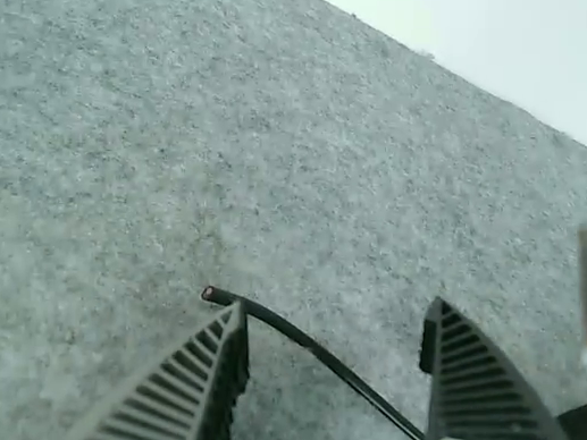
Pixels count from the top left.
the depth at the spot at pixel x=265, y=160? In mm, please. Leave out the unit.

210

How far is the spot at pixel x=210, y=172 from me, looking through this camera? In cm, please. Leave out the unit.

19.5

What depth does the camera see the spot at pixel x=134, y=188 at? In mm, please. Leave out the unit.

177

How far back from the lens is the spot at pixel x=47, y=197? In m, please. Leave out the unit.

0.162

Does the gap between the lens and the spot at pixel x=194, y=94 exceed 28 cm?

nope

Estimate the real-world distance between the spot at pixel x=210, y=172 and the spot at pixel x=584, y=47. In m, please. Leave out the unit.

0.281

